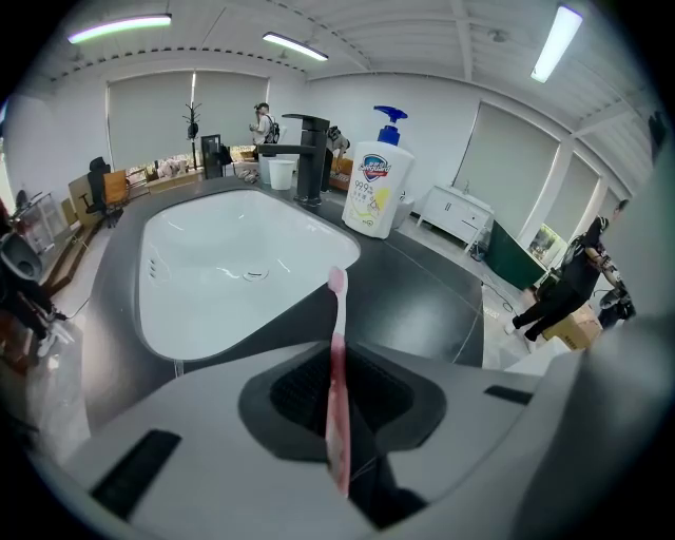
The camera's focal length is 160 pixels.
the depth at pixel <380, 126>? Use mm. 2519 millimetres.
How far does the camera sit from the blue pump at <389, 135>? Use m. 0.184 metres.
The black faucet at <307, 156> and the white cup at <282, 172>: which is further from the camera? The white cup.
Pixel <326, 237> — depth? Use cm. 27.8 centimetres.
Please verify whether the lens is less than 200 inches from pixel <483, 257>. Yes.
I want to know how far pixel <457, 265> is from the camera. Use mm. 259 millimetres.
